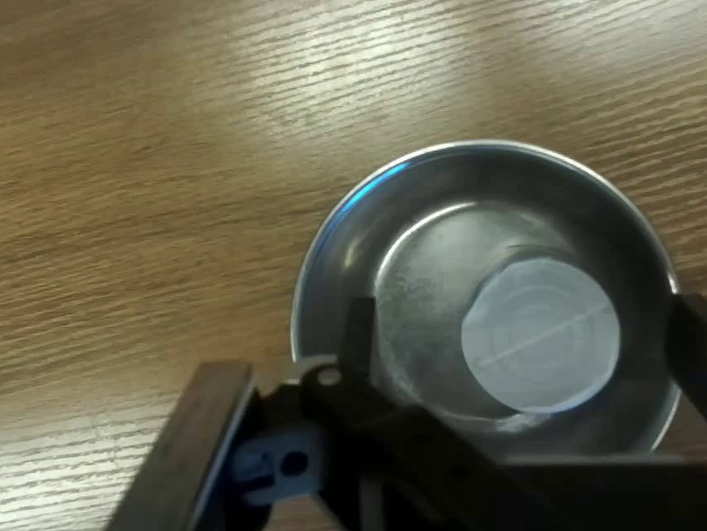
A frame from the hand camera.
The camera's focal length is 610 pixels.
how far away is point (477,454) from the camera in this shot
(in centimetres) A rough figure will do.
Its depth is about 9 cm.
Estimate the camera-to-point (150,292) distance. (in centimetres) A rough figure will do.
Point (150,292) sits about 27 cm away.
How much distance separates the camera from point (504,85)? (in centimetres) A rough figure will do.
Depth: 23 cm.
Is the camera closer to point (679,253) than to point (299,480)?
nope
